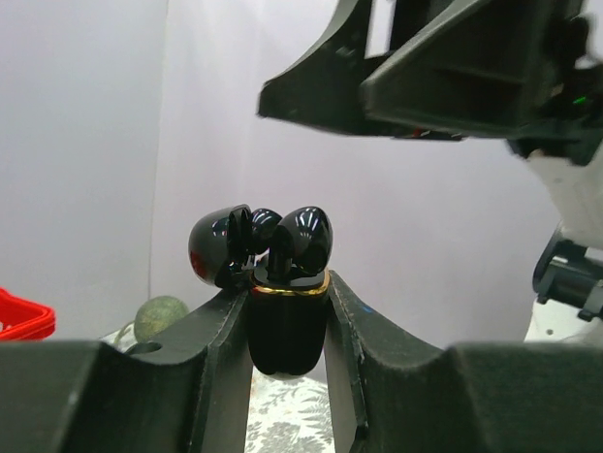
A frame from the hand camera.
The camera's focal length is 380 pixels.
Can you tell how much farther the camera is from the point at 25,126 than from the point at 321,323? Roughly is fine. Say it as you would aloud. fifty-five centimetres
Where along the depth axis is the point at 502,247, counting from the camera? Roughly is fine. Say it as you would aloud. sixty-seven centimetres
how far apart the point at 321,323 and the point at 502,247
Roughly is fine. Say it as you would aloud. sixty-eight centimetres
